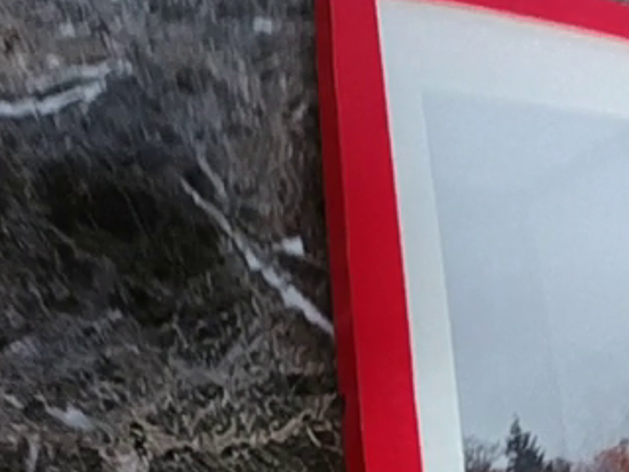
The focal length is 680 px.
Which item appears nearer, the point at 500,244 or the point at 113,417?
the point at 113,417

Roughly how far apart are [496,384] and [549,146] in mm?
110

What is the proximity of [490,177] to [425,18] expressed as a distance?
0.249ft

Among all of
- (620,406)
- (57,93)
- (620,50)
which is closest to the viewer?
(57,93)

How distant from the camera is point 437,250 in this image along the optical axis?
9.89 inches

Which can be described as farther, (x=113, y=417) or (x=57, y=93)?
(x=57, y=93)

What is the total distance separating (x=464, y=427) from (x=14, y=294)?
16.4 centimetres

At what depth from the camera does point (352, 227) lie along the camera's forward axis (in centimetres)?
24.1

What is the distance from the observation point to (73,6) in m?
0.245

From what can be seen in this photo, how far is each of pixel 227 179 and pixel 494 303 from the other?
4.39 inches

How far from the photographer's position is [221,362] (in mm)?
228

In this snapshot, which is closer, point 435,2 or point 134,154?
point 134,154

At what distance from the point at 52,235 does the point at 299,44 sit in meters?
0.127

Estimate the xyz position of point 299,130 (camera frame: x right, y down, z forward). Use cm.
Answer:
(-0.6, -4.1, 26.1)

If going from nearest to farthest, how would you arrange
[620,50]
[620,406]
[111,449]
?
[111,449] < [620,406] < [620,50]

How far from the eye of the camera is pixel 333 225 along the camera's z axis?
24.7cm

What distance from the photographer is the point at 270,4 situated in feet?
0.895

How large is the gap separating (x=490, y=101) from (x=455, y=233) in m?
0.066

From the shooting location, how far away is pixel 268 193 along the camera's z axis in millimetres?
250

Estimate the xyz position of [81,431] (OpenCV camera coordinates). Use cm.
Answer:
(-7.6, 6.5, 20.7)

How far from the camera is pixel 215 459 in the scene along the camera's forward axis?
0.218m

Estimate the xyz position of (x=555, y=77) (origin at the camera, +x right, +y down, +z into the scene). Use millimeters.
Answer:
(113, -74, 298)

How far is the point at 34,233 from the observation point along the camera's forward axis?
0.719 ft
